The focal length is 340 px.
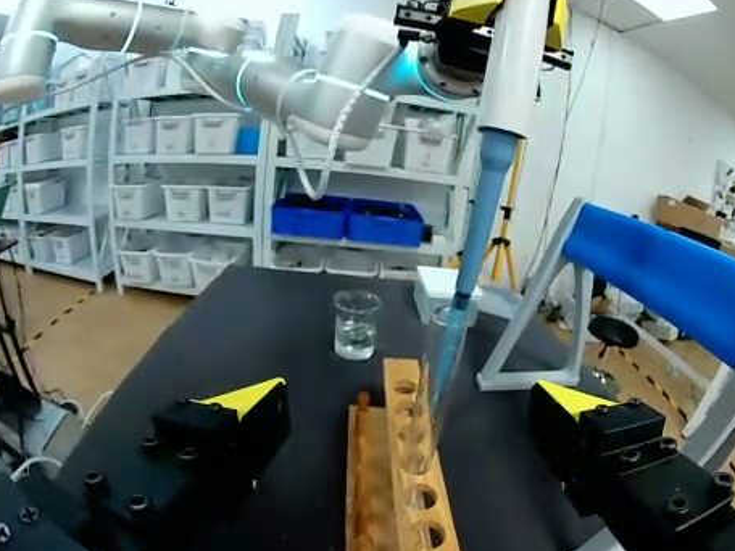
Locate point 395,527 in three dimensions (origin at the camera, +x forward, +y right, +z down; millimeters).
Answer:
(221, 15, 205)

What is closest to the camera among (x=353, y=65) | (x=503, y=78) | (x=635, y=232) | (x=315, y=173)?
(x=503, y=78)

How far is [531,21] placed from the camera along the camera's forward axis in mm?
104

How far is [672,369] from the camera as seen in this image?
1.621 m

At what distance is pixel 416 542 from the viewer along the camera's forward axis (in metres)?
0.153

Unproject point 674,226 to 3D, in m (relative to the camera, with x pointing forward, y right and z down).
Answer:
(2.089, 2.713, -0.429)

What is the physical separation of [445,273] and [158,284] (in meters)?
2.078

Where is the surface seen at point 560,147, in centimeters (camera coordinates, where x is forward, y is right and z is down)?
(218.9, 146.4, -99.9)

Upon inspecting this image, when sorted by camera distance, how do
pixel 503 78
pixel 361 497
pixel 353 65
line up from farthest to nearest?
pixel 353 65 > pixel 361 497 > pixel 503 78

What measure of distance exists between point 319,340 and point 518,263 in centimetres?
237.3

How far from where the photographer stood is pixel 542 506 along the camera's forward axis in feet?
0.786

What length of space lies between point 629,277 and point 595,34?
9.506ft

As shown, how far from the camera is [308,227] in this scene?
1.833 m

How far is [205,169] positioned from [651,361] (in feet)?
11.577

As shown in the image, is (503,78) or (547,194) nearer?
(503,78)

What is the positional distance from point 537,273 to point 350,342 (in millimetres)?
265

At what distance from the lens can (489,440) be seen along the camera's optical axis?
1.097 ft

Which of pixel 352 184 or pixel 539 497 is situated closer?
pixel 539 497

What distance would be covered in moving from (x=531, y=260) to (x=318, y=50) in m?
2.274

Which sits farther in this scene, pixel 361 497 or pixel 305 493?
pixel 305 493

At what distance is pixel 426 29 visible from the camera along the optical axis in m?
0.196

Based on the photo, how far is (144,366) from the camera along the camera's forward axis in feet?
1.260

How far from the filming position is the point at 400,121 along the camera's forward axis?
188.0 centimetres
